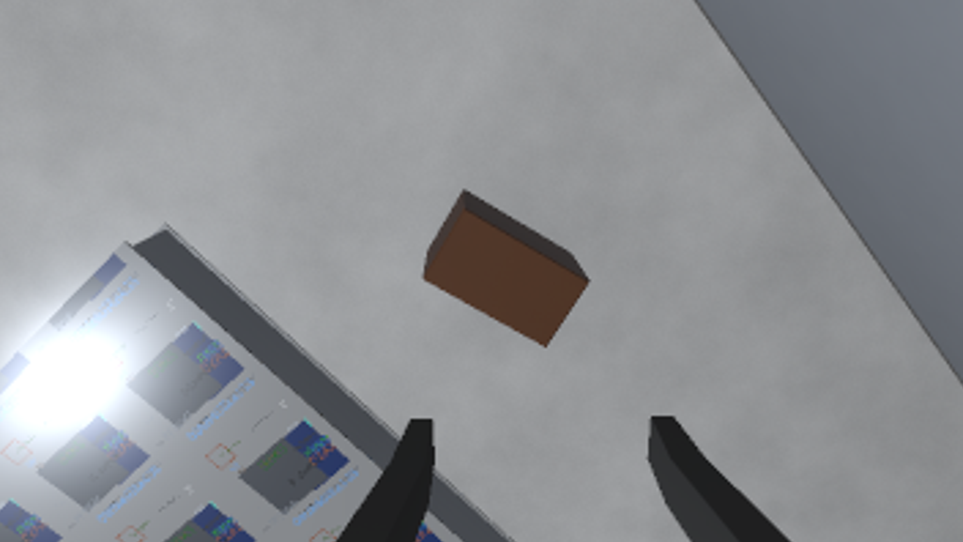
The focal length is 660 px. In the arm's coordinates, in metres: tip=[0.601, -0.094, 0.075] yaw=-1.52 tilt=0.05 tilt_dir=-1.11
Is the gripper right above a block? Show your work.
Block: at (504, 269)
Spot straight below the gripper: (508, 297)
Gap right in the image: about -0.001 m
Gap up in the image: about 0.011 m
Image right, in the arm's axes = (cos(yaw), sin(yaw)) = (cos(-1.52), sin(-1.52)) = (0.051, -0.999)
Image up, in the arm's axes = (-sin(yaw), cos(yaw)) = (0.999, 0.051)
Move = gap right * image right + gap up * image up = -0.001 * (0.051, -0.999) + 0.011 * (0.999, 0.051) = (0.011, 0.002) m
Goal = tip + move = (0.601, -0.094) + (0.011, 0.002) = (0.612, -0.092) m
Length of the move = sqrt(0.011^2 + 0.002^2) = 0.011 m
Lined up (within 0.02 m)? 0.011 < 0.02, so yes
